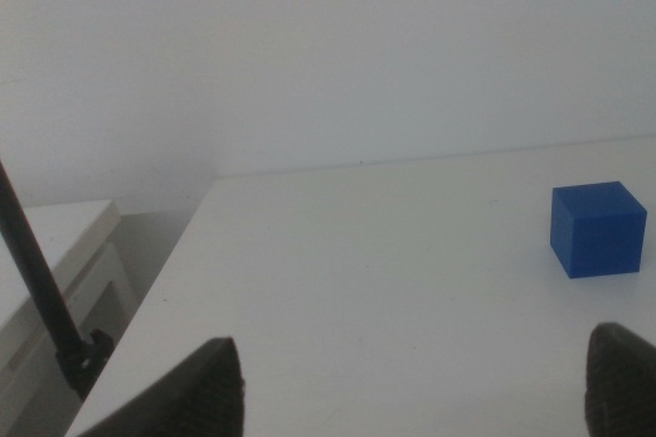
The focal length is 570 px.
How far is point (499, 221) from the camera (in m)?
0.490
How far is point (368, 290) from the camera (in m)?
0.418
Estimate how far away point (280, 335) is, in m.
0.382
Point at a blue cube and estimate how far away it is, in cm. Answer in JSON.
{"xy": [597, 212], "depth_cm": 38.2}
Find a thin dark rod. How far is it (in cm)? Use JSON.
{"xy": [15, 228], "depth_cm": 40.3}
